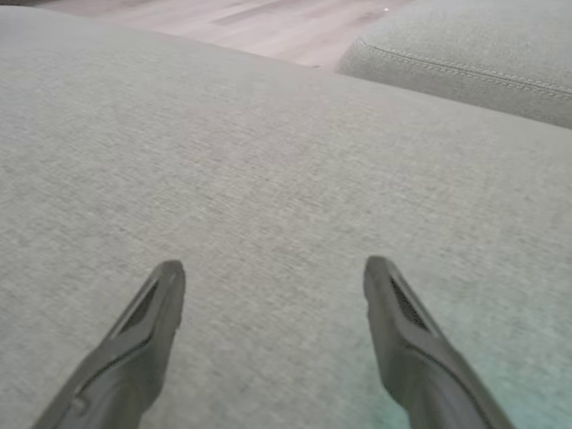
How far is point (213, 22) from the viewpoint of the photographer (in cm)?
177.0

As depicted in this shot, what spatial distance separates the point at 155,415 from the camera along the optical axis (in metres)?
0.094

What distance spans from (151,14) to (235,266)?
6.542ft

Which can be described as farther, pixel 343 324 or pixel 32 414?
pixel 343 324

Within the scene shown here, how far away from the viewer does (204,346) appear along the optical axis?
10.8 centimetres

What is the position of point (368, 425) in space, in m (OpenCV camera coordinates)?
(0.018, 0.045, 0.094)

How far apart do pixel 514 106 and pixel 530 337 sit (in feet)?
1.188

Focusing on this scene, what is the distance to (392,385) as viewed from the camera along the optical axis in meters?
0.087

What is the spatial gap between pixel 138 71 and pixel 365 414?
0.777 ft

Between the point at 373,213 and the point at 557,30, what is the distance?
0.427 metres

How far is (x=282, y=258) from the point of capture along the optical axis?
134mm

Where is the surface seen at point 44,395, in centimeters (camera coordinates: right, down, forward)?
(-5.5, 4.1, 9.7)

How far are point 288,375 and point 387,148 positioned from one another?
12.1cm

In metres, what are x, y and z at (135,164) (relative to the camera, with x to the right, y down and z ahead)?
(-0.059, -0.020, 0.174)

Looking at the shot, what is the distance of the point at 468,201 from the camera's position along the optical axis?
16.2 centimetres

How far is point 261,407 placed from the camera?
0.096 metres

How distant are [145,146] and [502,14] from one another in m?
0.457

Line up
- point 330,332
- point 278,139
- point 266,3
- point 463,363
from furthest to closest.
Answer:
point 266,3 → point 278,139 → point 330,332 → point 463,363

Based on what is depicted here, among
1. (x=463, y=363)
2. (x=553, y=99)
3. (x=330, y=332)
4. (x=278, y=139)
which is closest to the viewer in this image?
(x=463, y=363)

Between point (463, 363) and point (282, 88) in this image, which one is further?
point (282, 88)

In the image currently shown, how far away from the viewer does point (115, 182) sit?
0.536 feet

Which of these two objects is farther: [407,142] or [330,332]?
[407,142]

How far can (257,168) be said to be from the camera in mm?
174
